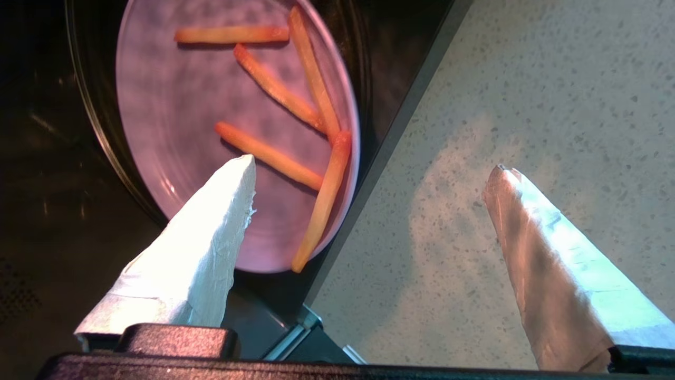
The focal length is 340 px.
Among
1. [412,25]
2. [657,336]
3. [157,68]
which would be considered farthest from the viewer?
[157,68]

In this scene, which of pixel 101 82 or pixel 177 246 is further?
pixel 101 82

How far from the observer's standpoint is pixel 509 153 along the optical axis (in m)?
0.224

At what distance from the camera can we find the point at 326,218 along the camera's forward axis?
0.198 metres

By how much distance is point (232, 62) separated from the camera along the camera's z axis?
21.9cm

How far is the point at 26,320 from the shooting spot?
9.51 inches

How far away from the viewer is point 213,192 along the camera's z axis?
0.099 metres

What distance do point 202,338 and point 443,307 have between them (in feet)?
0.837

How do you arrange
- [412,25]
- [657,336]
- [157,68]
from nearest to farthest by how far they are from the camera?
1. [657,336]
2. [412,25]
3. [157,68]

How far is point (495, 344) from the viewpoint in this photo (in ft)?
0.869

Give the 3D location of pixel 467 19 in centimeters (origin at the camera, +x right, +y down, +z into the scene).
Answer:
(8.0, -10.6, 21.0)

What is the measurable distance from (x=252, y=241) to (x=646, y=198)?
0.249 metres

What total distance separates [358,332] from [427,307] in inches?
3.17

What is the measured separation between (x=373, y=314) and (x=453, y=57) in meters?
0.230

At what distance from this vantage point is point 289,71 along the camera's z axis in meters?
0.202

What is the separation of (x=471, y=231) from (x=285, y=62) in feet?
0.577

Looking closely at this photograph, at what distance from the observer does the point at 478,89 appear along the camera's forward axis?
22.1cm

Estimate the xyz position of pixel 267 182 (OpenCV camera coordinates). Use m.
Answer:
(-0.050, -0.006, 0.237)

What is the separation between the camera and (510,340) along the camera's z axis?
0.258 metres

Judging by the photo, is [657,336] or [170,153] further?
[170,153]

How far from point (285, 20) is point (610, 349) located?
20.1cm

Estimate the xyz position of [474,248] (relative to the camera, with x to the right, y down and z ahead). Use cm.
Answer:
(10.1, 4.4, 25.5)

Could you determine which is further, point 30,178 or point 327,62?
point 30,178
